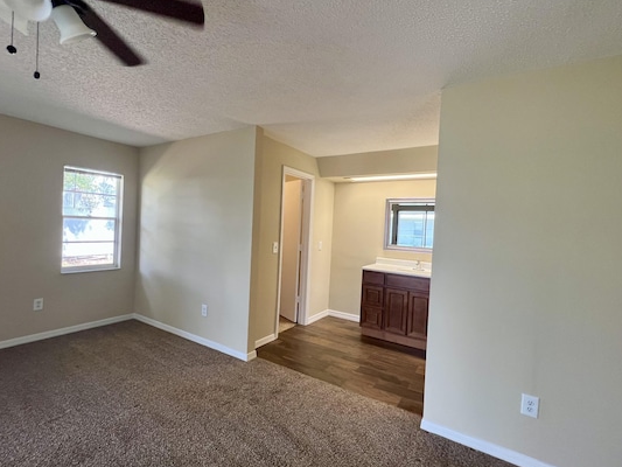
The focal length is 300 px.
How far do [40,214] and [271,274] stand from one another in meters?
2.72

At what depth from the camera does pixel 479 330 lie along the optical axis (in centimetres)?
203

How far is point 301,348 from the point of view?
138 inches

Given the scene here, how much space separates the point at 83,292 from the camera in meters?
3.71

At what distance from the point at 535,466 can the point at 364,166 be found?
320 cm

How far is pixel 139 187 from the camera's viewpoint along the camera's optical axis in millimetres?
4221

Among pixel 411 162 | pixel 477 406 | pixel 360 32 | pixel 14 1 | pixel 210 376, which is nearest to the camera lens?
pixel 14 1

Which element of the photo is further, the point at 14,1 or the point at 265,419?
the point at 265,419

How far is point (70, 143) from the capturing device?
3530 mm

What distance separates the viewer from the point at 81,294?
3688mm

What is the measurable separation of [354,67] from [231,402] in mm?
2614

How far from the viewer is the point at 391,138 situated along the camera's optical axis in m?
3.30

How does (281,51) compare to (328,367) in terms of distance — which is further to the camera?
(328,367)

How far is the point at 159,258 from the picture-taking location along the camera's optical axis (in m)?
3.93

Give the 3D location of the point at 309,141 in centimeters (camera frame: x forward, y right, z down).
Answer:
(351, -2, -108)

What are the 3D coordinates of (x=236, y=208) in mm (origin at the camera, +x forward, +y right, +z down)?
(3195, -812, -268)

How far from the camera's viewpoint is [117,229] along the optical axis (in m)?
4.10

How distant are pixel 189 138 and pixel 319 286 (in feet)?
9.12

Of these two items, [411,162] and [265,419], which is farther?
[411,162]

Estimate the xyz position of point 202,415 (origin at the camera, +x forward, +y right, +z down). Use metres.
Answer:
(2.21, -0.81, 1.36)

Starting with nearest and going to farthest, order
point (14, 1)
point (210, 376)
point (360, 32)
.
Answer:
point (14, 1)
point (360, 32)
point (210, 376)

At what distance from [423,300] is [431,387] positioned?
1.58 meters

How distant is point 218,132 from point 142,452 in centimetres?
294
